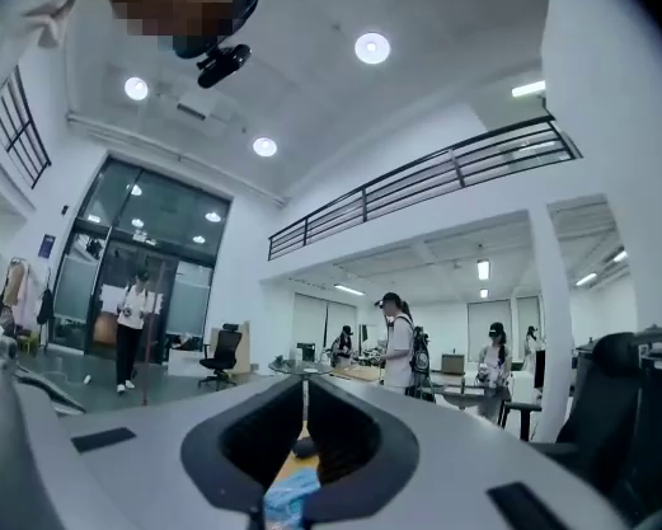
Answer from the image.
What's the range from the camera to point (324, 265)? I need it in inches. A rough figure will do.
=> Approx. 131 in
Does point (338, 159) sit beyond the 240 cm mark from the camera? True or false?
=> True
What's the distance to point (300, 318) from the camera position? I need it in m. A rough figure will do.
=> Approx. 5.23 m
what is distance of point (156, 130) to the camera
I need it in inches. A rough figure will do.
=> Approx. 102 in
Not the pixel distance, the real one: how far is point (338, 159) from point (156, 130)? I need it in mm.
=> Approx. 3975 mm
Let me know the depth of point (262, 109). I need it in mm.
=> Approx. 3020 mm
